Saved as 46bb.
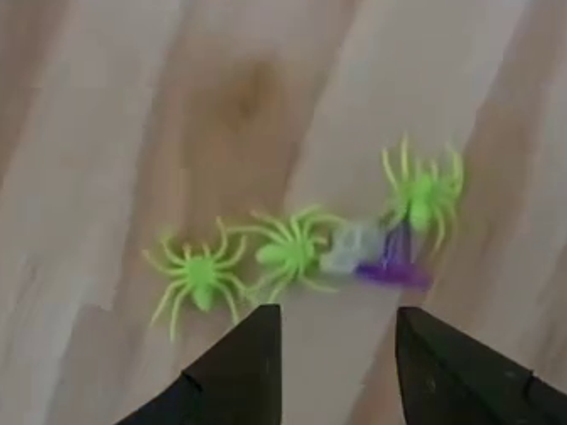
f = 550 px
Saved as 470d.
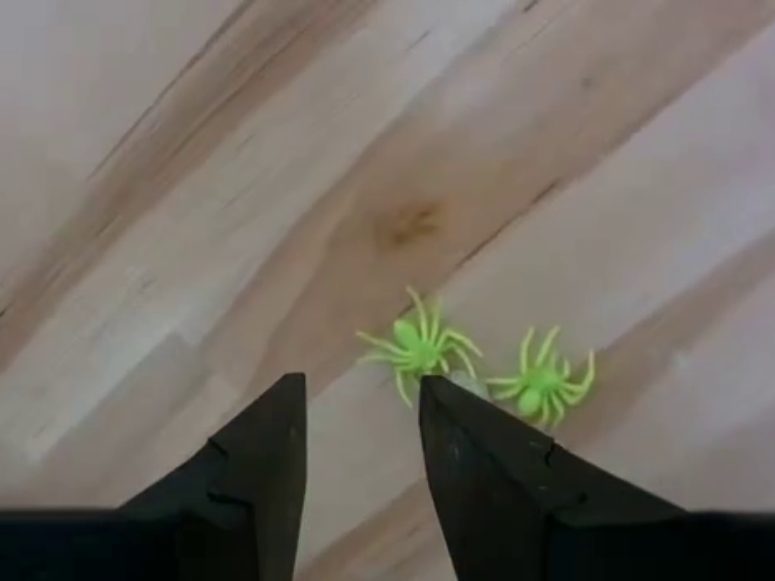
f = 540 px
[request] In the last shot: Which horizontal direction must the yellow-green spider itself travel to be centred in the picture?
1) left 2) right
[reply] 1
